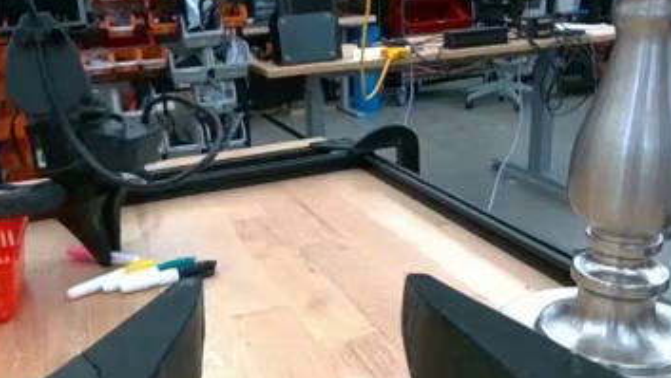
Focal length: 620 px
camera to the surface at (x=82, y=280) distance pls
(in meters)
About 0.518 meters.
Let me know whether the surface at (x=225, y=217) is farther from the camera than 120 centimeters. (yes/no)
No.
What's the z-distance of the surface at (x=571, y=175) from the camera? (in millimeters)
About 343 millimeters.
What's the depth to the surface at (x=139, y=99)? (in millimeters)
About 2237 millimeters.
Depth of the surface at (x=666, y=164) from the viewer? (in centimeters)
About 31.0 centimeters.
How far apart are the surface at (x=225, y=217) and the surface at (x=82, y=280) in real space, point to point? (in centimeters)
About 17.7 centimeters.
